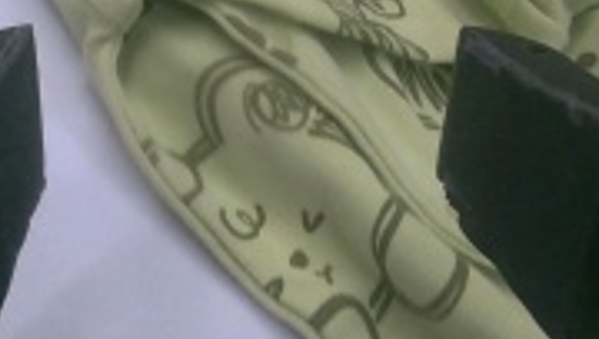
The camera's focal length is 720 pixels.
What's the range from the camera to point (357, 181) (inches)?

Around 6.2 inches

Which is the more distant of point (514, 111) and point (31, 277)?

Point (31, 277)

Find the distance between point (178, 81) and the camera. I need it in inches.

Around 6.5 inches

